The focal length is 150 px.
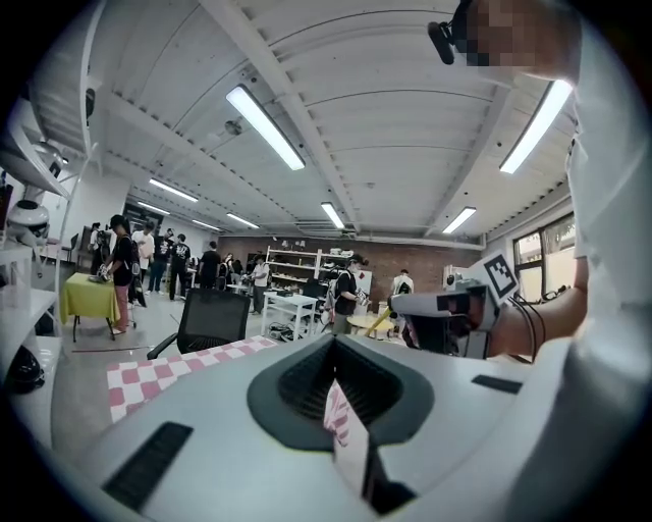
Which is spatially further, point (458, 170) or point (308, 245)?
point (308, 245)

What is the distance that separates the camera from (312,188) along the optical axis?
9.670ft

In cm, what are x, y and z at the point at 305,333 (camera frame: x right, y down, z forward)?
(-44.6, 146.4, 285.4)

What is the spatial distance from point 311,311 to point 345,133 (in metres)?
2.794

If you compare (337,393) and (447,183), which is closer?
(337,393)

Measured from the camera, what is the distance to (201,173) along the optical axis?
2486 millimetres

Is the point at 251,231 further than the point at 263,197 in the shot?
Yes

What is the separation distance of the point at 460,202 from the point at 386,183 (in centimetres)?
158.2

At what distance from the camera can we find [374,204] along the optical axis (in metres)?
3.197

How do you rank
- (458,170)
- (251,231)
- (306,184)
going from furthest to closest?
(251,231), (306,184), (458,170)

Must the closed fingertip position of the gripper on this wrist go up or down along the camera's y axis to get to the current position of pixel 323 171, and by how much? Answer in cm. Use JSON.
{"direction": "up", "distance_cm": 134.1}

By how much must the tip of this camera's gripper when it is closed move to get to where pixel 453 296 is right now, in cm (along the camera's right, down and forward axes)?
(15.6, -0.6, 5.5)

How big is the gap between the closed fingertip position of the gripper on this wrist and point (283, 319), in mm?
3787

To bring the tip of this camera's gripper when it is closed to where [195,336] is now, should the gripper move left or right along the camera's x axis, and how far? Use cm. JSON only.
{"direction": "left", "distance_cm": 91.1}

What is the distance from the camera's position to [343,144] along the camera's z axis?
1735mm

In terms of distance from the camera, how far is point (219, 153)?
1.965 meters

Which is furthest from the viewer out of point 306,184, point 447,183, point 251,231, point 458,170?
point 251,231

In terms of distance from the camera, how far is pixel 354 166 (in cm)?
214.8

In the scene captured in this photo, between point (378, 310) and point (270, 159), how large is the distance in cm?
440.1

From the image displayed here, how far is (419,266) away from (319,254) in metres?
2.949

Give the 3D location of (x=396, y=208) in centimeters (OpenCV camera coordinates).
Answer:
(153.5, -114.7, 316.0)

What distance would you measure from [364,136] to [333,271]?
3309 millimetres

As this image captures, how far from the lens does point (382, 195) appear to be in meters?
2.790

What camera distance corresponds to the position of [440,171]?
1783mm

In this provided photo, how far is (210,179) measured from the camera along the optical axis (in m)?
2.744

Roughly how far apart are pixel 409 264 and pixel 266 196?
14.001ft

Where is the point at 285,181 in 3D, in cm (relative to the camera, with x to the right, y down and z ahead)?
(-83.4, -155.6, 281.7)
